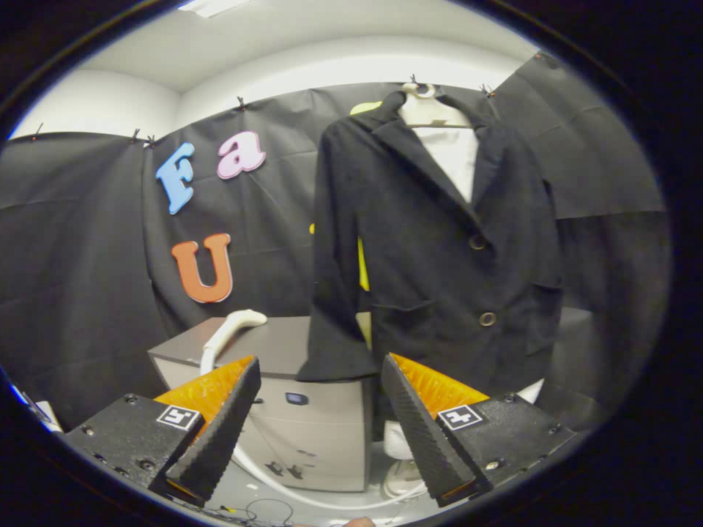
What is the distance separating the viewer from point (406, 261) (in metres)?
0.323

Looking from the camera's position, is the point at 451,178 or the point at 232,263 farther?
the point at 232,263

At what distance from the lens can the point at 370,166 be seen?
33.4 centimetres

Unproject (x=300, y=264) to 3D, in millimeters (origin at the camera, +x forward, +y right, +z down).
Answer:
(818, -178, 4)

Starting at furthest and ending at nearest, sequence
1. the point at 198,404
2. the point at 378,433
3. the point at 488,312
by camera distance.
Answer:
1. the point at 378,433
2. the point at 488,312
3. the point at 198,404

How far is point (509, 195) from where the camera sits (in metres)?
0.307

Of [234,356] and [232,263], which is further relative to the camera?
[232,263]

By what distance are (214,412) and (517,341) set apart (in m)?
0.406

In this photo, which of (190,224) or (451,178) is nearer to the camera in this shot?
(451,178)

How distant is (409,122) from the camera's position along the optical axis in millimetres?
343

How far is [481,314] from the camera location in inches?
12.01

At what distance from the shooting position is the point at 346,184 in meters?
0.350

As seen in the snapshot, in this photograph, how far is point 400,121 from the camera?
0.322 m

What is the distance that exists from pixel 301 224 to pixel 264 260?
0.205m

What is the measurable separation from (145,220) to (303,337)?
0.945 metres

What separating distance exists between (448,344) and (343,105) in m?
0.982

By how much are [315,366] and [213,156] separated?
967 mm

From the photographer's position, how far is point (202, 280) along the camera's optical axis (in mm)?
821

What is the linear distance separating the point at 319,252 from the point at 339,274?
2.50 inches

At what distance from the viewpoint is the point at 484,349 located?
0.970ft

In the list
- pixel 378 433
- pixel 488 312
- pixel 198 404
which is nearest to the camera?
pixel 198 404

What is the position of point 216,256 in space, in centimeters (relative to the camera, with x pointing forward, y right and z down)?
(81.3, -52.3, -3.3)

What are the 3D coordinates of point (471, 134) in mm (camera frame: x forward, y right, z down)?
(321, 226, -266)
